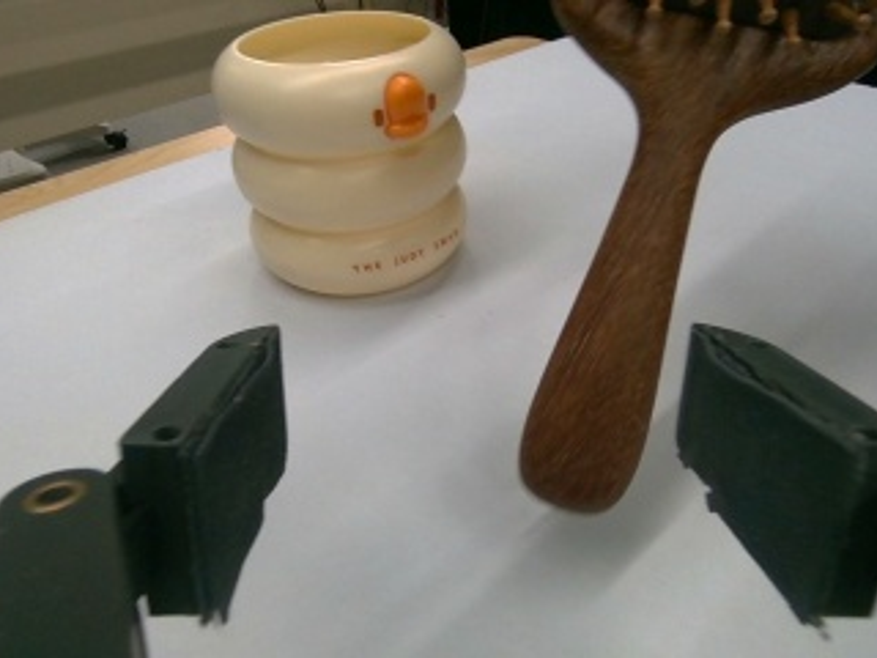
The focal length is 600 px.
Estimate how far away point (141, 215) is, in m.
0.34
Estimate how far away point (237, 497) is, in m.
0.08
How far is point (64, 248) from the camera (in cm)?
31.6
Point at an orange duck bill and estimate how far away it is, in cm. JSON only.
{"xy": [404, 105], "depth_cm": 20.9}
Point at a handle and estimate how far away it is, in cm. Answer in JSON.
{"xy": [604, 371], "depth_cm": 13.8}
